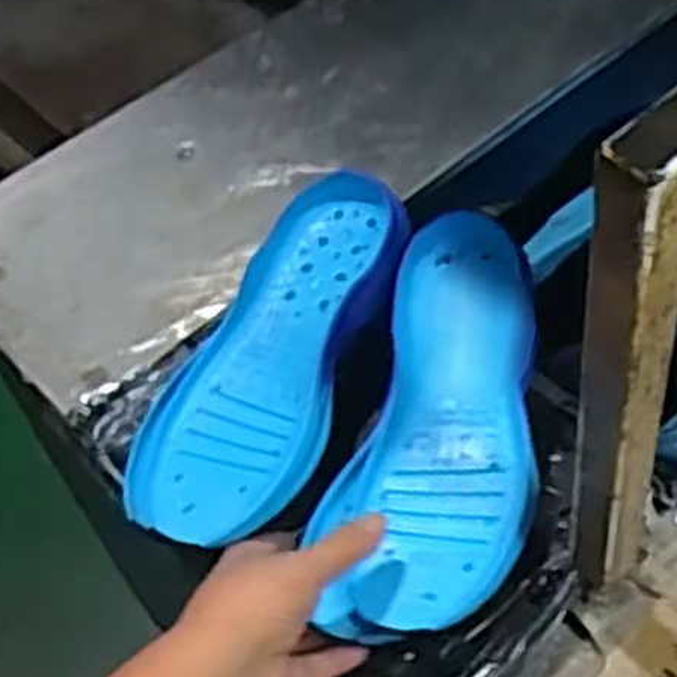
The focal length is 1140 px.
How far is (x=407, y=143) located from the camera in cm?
88.5

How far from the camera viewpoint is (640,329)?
0.406 metres

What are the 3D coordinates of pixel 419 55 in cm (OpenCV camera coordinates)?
(6.6, -22.9, 92.5)

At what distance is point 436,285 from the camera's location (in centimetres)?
67.0

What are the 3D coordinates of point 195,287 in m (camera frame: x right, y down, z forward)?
(-0.099, -0.035, 0.801)

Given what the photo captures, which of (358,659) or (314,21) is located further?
(314,21)

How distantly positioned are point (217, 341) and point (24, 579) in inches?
36.54

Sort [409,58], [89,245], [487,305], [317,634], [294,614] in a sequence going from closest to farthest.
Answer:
[294,614]
[317,634]
[487,305]
[89,245]
[409,58]

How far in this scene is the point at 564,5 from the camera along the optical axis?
0.962 metres

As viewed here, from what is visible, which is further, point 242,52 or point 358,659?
point 242,52

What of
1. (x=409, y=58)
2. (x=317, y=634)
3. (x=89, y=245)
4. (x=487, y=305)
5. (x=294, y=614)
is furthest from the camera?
(x=409, y=58)

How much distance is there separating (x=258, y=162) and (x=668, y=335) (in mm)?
513

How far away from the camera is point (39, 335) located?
0.787 meters

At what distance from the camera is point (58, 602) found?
4.977 ft

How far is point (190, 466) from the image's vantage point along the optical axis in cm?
65.3

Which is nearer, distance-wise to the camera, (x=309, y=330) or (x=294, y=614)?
(x=294, y=614)

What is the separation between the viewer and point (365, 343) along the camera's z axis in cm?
67.5

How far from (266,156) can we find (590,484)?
1.517 feet

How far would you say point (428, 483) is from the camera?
24.65 inches

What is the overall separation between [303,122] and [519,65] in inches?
7.60

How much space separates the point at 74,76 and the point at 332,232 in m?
0.872

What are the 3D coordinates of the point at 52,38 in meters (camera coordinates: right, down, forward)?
(-0.365, -0.384, 1.507)

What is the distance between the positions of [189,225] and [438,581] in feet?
1.213
